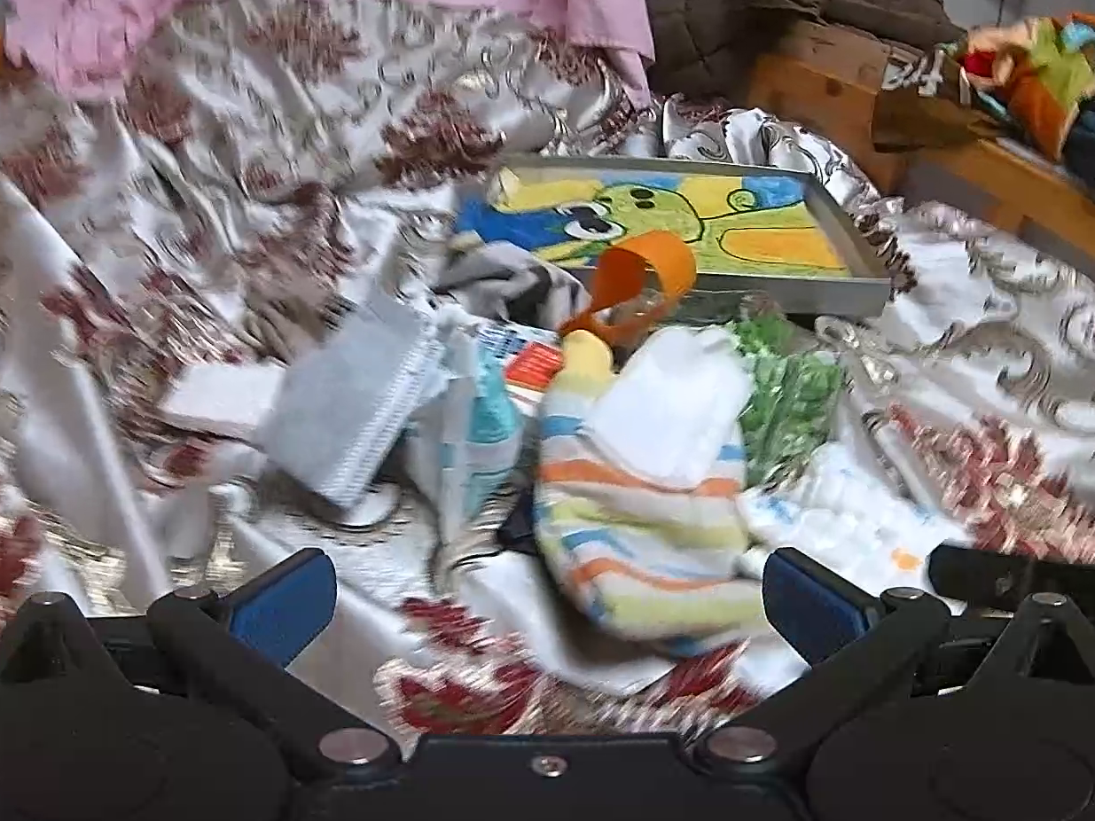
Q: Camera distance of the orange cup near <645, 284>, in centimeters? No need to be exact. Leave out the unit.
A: 38
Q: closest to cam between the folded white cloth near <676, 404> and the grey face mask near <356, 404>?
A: grey face mask
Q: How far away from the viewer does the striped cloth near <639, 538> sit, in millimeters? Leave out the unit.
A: 288
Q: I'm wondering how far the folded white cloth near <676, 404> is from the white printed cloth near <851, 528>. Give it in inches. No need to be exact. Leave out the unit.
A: 4
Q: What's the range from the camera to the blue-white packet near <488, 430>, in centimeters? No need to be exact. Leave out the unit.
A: 27
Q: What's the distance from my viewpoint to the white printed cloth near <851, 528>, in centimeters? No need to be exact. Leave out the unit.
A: 29
